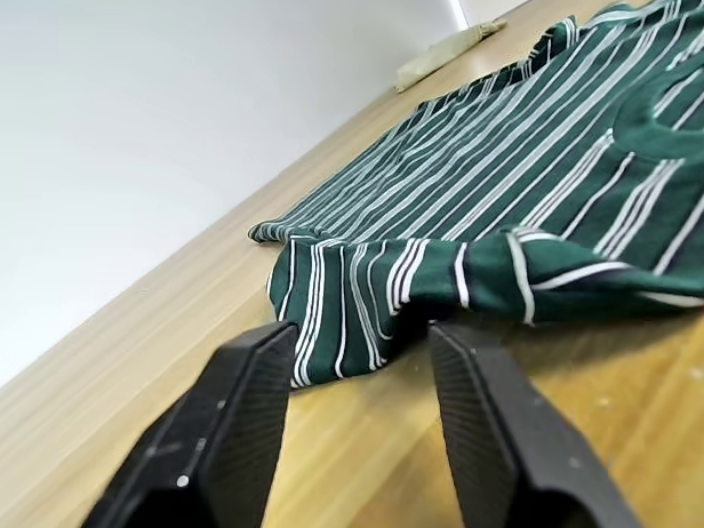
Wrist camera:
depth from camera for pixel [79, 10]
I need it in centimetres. 51.8
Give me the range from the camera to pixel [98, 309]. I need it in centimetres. 57.8
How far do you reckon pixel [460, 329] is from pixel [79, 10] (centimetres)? 71.0
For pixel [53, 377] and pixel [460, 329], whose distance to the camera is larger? pixel [53, 377]
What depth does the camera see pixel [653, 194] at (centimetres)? 13.5
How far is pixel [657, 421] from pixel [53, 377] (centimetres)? 57.0
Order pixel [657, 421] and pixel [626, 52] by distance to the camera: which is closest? pixel [657, 421]
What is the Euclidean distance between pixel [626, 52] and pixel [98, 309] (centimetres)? 73.6
